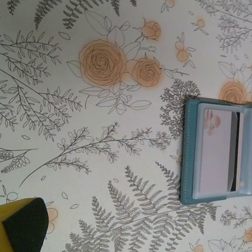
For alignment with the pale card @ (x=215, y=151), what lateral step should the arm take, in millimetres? right 56 millimetres
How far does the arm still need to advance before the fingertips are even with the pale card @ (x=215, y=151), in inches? 5.5 inches
